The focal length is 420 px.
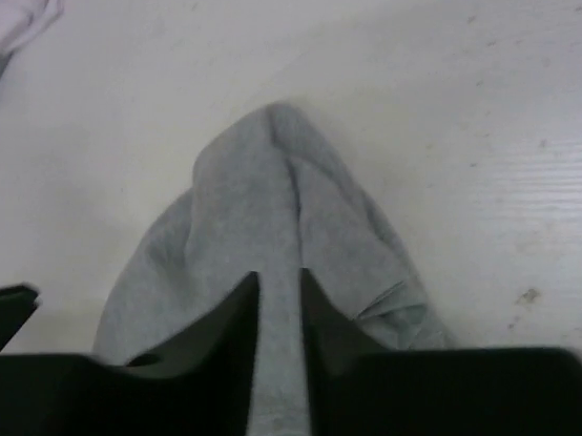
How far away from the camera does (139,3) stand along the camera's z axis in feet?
1.318

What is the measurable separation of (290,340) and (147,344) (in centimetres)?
11.7

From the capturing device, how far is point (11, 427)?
31 mm

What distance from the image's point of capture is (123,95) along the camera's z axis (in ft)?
1.302

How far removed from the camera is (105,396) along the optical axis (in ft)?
0.142

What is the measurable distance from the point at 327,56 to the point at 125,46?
22.9 centimetres

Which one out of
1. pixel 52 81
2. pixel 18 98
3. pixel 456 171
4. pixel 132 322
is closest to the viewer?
pixel 456 171

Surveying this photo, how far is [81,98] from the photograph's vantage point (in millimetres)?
433

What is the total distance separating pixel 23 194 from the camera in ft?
1.546

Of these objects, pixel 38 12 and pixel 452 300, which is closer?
pixel 452 300

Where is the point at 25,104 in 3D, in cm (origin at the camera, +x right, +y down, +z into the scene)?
(-31.8, -13.6, 49.3)

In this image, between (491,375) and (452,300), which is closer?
(491,375)

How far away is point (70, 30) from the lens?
0.459 meters

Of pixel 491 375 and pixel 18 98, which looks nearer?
pixel 491 375

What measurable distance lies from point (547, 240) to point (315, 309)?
16.0 cm

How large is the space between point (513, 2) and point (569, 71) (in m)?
0.052

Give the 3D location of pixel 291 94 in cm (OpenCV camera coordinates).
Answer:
(0.0, -8.9, 29.7)

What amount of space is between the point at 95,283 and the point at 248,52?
9.87 inches

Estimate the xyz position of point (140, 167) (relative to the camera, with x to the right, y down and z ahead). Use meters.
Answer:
(-0.136, -0.045, 0.372)

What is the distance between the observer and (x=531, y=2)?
0.224 meters

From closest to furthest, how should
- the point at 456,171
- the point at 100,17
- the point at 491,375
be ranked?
the point at 491,375, the point at 456,171, the point at 100,17

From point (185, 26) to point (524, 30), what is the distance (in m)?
0.269

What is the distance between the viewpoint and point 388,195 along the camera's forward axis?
252 mm
